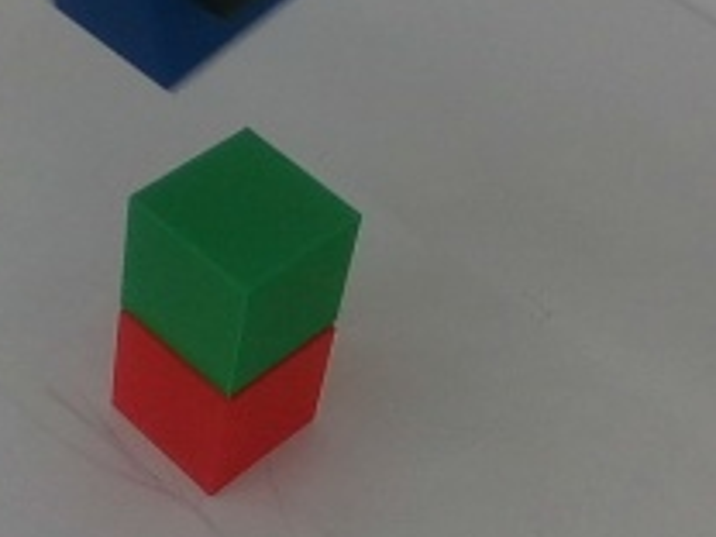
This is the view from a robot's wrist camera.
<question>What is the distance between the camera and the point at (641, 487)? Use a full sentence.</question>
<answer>The point at (641, 487) sits 54.5 centimeters from the camera.</answer>
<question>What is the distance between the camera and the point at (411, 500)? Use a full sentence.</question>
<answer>The point at (411, 500) sits 52.1 centimeters from the camera.</answer>
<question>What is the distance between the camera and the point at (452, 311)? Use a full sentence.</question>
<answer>The point at (452, 311) sits 58.4 centimeters from the camera.</answer>
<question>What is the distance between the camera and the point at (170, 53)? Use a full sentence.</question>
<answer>The point at (170, 53) sits 40.0 centimeters from the camera.</answer>
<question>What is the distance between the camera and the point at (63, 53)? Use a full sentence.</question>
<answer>The point at (63, 53) sits 63.9 centimeters from the camera.</answer>
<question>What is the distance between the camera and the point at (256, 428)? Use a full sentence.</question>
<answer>The point at (256, 428) sits 50.2 centimeters from the camera.</answer>
